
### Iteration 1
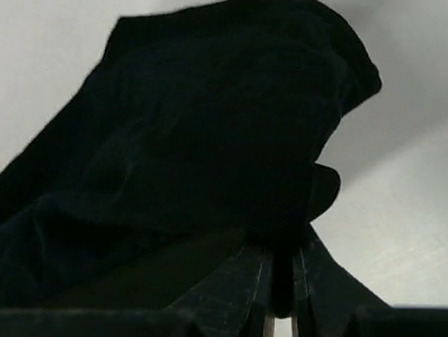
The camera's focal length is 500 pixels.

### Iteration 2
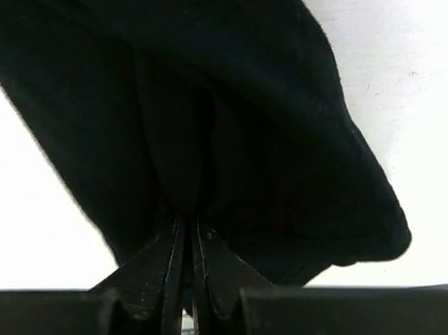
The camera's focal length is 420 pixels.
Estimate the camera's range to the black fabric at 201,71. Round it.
12 centimeters
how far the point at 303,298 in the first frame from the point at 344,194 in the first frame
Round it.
27 centimeters
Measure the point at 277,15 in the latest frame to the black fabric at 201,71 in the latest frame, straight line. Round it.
3 centimeters
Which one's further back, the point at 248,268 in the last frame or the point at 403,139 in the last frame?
the point at 403,139 in the last frame
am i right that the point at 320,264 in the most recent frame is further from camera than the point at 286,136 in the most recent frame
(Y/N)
Y
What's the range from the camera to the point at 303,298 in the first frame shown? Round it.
8 centimeters
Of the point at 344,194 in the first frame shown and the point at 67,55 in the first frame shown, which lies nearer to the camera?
the point at 344,194 in the first frame shown
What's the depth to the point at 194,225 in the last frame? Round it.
14 centimeters
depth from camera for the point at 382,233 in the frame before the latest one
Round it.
34 centimeters
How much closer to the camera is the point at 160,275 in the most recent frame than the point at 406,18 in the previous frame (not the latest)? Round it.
22 centimeters
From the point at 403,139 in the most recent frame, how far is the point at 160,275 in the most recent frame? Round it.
13 centimeters
